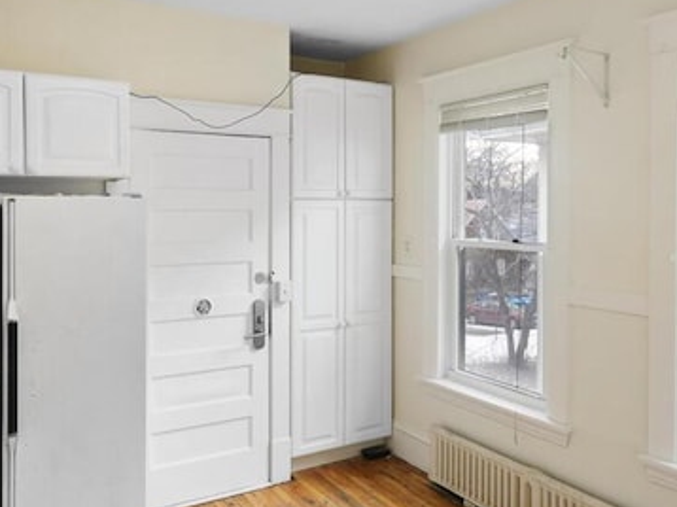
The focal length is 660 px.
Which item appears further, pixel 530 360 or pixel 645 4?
pixel 530 360

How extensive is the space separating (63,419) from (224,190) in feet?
4.89

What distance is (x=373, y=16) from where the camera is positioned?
3464mm

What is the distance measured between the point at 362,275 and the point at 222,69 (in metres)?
1.45

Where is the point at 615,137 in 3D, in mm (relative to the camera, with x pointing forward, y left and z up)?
(2799, -1153, 486)

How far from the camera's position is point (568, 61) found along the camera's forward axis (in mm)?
2956

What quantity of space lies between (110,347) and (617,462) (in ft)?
6.97

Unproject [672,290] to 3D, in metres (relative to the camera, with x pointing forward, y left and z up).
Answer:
(2.58, -1.28, -0.14)

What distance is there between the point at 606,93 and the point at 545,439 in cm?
158

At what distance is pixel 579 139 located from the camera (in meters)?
2.95

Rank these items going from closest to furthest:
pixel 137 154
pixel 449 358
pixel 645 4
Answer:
pixel 645 4
pixel 137 154
pixel 449 358

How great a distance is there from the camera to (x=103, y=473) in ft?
8.07

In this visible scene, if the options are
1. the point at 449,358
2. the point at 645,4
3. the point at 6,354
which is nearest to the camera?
the point at 6,354

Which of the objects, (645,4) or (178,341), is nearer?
(645,4)

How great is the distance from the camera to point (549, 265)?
3117 mm

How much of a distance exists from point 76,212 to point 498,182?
214 centimetres

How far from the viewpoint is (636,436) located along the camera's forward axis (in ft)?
9.01

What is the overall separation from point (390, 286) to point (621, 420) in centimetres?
166

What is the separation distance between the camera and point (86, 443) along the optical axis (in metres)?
2.43

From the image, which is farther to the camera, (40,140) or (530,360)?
(530,360)

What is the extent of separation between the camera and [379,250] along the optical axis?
4.09 meters

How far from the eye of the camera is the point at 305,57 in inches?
172

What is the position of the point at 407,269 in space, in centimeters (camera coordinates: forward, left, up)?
(402, -41, -10)
